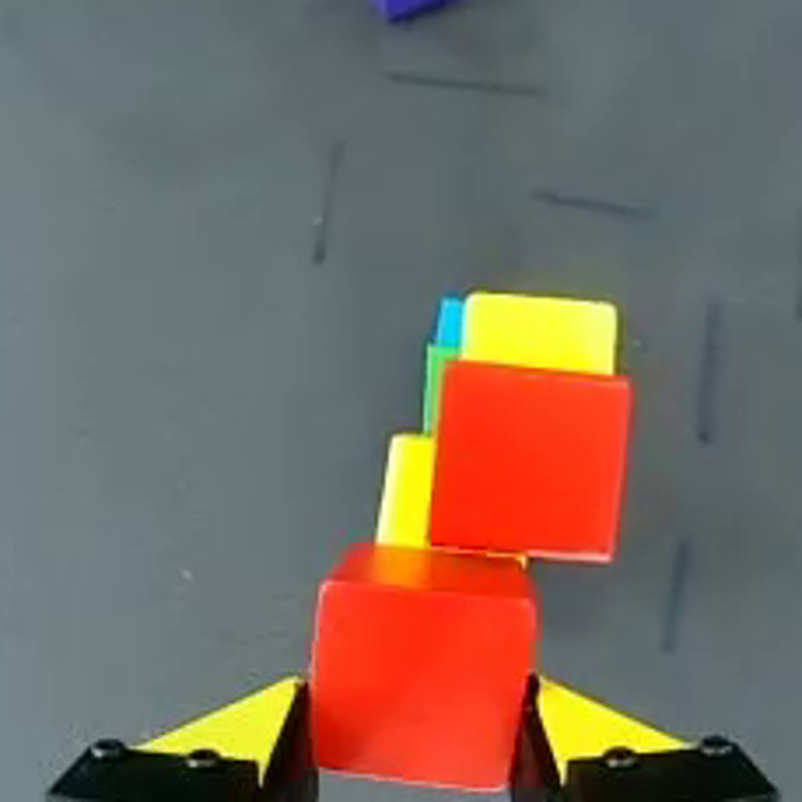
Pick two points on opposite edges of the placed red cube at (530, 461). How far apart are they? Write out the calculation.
Physical span ≈ 2.9 cm
Edge pixels: (437, 451), (621, 472)
Span in pixels = √((621 − 437)² + (472 − 451)²) = 185 px
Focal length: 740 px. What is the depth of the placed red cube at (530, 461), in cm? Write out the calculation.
Distance = focal length × physical span / span in pixels = 740 × 2.9 / 185 = 11.6 cm
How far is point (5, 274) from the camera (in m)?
0.24
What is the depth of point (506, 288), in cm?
23.2
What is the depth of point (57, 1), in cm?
23.5
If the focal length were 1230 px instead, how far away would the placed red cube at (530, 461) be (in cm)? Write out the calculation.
Distance = focal length × physical span / span in pixels = 1230 × 2.9 / 185 = 19.3 cm
